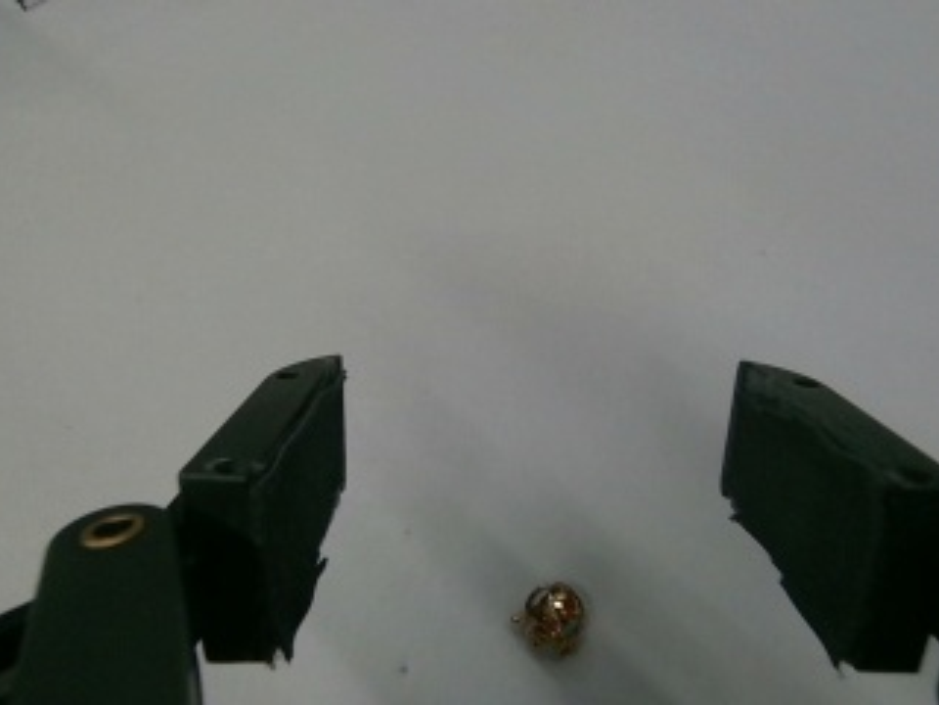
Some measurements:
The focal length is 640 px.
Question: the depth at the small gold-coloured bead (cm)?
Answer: Approximately 12.0 centimeters

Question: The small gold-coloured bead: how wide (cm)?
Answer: Approximately 1.3 centimeters

